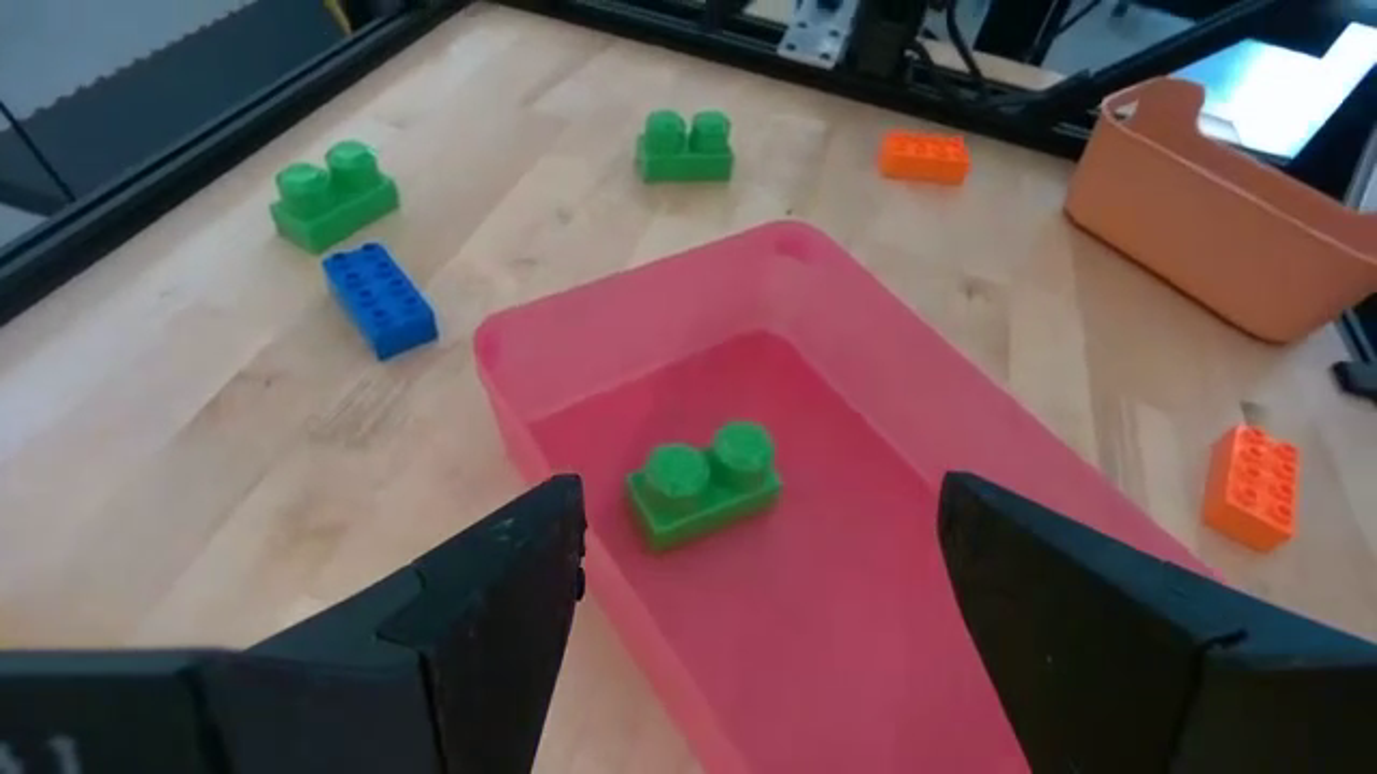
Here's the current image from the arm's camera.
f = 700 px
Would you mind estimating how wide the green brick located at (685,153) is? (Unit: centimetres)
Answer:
Approx. 3.8 centimetres.
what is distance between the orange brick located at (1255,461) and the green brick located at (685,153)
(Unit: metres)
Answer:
Approx. 0.373 metres.
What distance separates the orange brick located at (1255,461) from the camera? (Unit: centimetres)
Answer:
Approx. 35.3 centimetres.
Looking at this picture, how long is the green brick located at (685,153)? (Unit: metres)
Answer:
Approx. 0.063 metres.
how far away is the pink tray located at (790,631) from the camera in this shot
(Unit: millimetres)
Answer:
Approx. 282 millimetres.
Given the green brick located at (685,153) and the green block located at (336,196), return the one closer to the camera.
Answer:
The green block.
